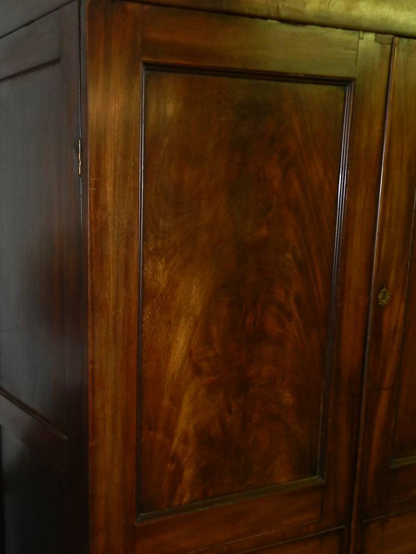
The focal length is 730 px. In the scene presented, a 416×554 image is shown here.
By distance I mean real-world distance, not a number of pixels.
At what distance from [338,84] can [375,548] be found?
898 millimetres

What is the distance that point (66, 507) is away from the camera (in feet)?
3.92

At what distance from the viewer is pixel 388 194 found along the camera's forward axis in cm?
138

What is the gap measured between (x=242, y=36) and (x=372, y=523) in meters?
0.95

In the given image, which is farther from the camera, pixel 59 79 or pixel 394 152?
pixel 394 152

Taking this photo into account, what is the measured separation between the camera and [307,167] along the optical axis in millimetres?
1293

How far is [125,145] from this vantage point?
1089 mm

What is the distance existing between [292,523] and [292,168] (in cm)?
64

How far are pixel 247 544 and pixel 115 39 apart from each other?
34.2 inches

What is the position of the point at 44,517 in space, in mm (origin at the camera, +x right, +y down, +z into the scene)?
(-301, 445, 1295)

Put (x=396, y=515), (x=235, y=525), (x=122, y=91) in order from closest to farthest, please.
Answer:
(x=122, y=91)
(x=235, y=525)
(x=396, y=515)

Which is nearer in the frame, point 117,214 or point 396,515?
point 117,214

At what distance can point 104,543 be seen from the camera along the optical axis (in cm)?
113

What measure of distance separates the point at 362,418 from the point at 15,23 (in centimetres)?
94

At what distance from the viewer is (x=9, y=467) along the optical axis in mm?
1457

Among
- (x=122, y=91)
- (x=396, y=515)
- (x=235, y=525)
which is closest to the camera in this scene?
(x=122, y=91)

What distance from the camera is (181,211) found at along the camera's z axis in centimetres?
116

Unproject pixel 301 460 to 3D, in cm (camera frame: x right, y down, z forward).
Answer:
(17, 34, 136)

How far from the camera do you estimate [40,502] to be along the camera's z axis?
131 centimetres

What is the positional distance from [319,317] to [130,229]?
42 cm

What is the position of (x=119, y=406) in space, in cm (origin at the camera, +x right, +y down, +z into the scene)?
(-14, 20, 112)

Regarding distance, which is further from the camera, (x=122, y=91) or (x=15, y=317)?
(x=15, y=317)

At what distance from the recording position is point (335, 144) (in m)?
1.32
